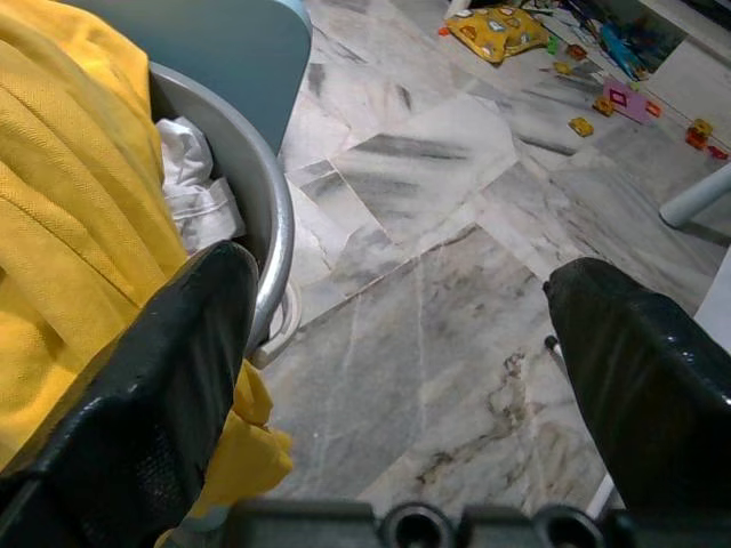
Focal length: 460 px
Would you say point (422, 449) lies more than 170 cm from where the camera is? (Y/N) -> N
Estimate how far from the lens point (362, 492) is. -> 78.9 cm
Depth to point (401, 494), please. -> 80.3 cm
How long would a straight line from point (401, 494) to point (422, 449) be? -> 8.8 cm
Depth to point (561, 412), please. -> 96.0 cm
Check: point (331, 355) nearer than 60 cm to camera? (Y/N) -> N
